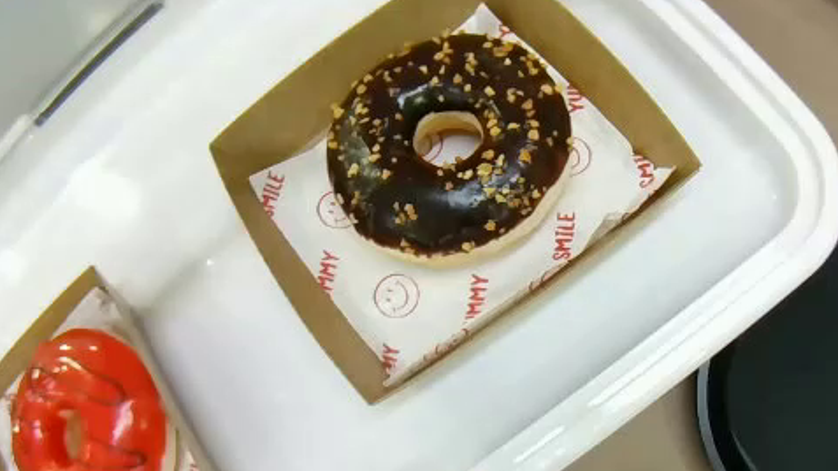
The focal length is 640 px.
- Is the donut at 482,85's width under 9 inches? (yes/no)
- Yes.
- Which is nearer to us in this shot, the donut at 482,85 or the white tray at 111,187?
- The donut, by the look of it.
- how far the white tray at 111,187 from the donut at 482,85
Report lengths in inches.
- About 7.6 inches apart.
